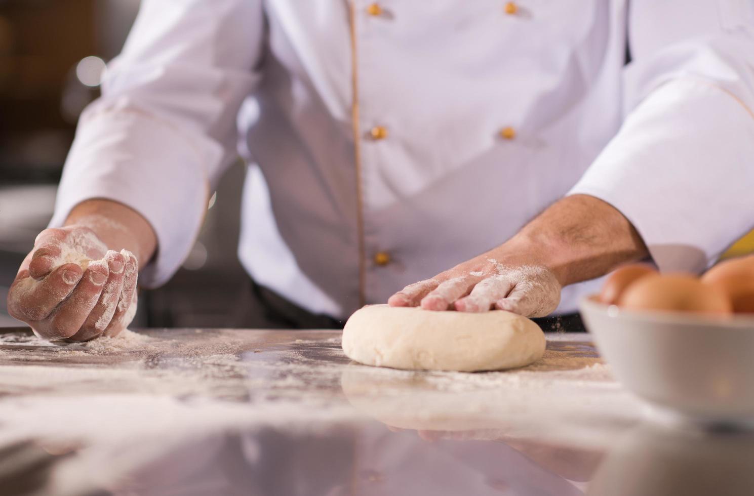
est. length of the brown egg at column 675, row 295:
0.056 meters
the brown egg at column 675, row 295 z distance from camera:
0.590 meters
